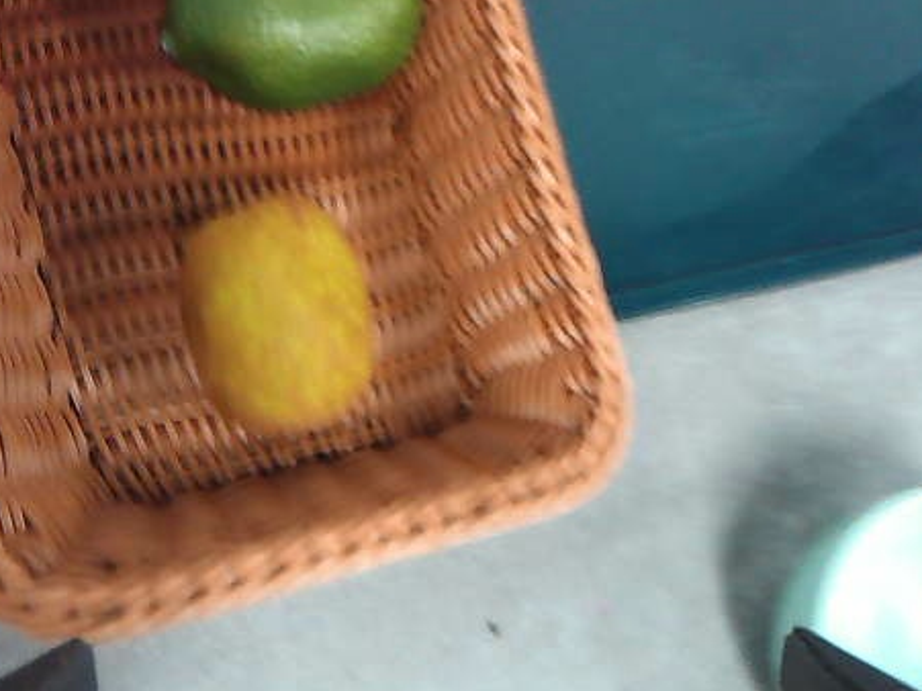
Were the photo reflected across its horizontal midline, where would the golden oval fruit end up, left or right?
left
Suppose you trimmed away the right half of the picture. Would most of the golden oval fruit remain?
yes
